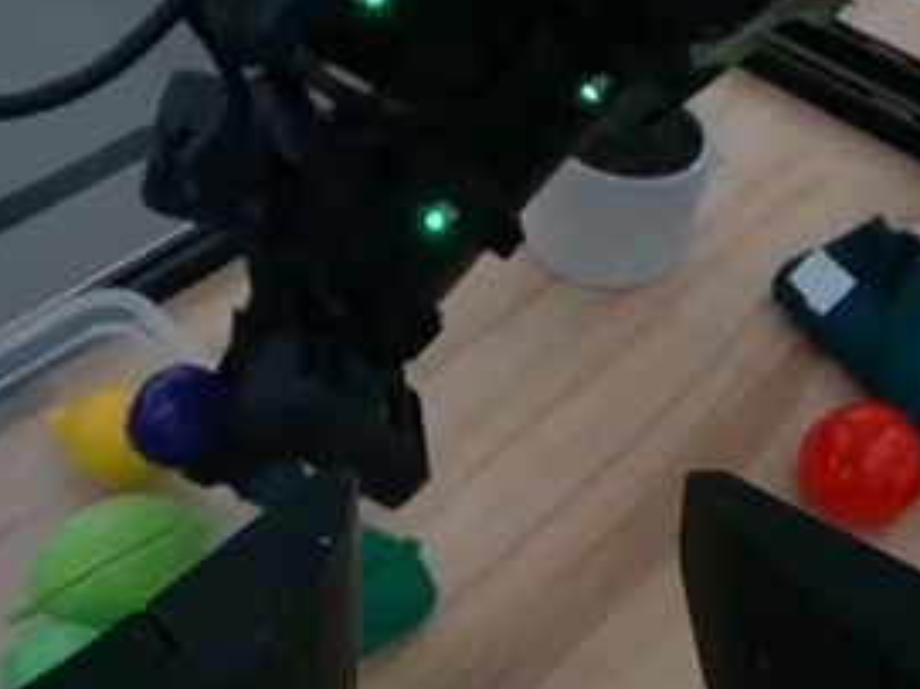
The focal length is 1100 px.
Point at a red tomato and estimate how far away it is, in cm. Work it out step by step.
Location: (867, 459)
Opposite edges: (816, 422), (905, 511)
Span in pixels = √((905 - 816)² + (511 - 422)²) = 126 px
Real span ≈ 5.4 cm
Distance from the camera = focal length · real span / span in pixels = 1100 · 5.4 / 126 = 47.1 cm
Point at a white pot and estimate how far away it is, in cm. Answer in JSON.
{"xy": [609, 225], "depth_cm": 57.7}
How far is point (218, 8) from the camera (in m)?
0.29
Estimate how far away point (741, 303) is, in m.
0.61
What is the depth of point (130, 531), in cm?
43.5
